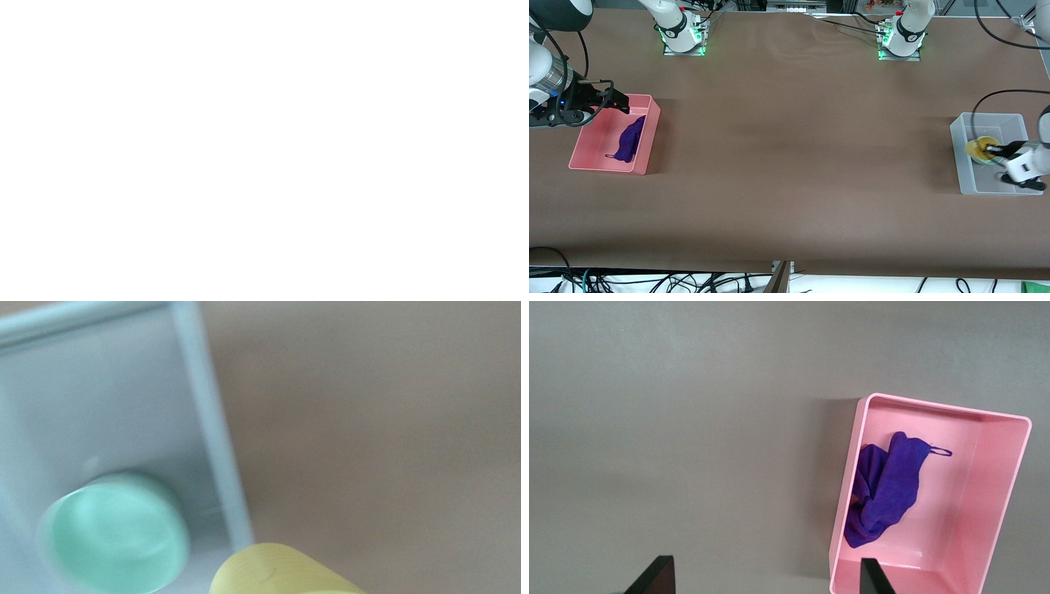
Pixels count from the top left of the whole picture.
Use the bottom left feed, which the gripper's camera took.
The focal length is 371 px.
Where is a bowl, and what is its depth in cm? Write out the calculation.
Pixel: (111, 535)
Endpoints: (60, 566), (177, 512)
Span in pixels = sqrt((177 - 60)^2 + (566 - 512)^2) = 129 px
True span ≈ 13.1 cm
Depth = focal length * true span / span in pixels = 371 * 13.1 / 129 = 37.7 cm
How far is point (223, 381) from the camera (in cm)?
29.9
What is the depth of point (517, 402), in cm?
31.1
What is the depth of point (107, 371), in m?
0.29
